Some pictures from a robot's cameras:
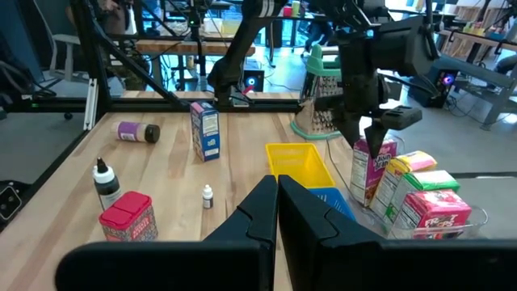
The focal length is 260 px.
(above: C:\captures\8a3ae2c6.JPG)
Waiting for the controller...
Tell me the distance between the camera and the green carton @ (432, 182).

0.382 meters.

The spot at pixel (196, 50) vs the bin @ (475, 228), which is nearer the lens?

The bin @ (475, 228).

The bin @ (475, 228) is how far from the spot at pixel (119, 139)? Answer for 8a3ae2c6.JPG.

0.736 meters.

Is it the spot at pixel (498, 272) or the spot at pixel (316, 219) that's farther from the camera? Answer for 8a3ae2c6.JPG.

The spot at pixel (316, 219).

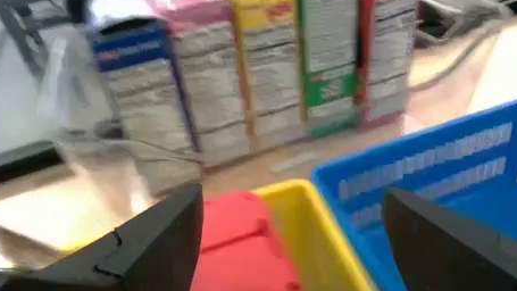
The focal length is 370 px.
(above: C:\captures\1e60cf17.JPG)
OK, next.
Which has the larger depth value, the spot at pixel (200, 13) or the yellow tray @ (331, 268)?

The spot at pixel (200, 13).

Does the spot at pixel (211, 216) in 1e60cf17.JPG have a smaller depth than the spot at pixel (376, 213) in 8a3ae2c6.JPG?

Yes.

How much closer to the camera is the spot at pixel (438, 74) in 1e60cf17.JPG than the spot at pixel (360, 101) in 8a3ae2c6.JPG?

0.063 meters.

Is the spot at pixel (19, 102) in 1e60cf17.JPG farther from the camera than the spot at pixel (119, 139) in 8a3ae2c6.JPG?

Yes.

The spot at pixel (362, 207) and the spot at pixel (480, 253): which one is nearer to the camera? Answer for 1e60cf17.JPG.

The spot at pixel (480, 253).

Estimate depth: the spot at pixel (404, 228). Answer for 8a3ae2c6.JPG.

0.381 meters.

